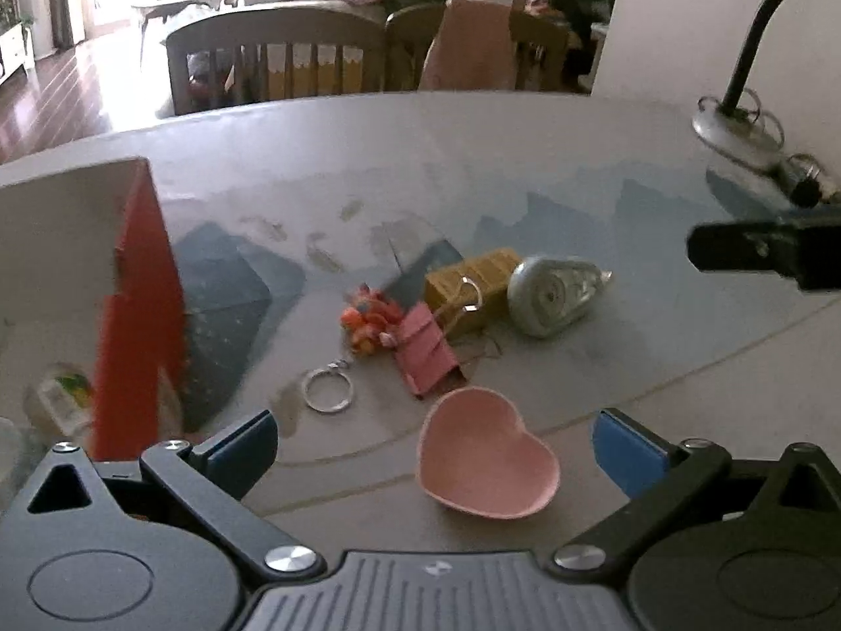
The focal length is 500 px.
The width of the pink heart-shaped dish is 7 cm.
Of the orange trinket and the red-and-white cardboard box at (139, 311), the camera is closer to the red-and-white cardboard box.
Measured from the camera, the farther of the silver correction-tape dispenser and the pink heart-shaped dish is the silver correction-tape dispenser.
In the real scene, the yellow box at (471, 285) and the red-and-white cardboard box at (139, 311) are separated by 19 cm, point to point.
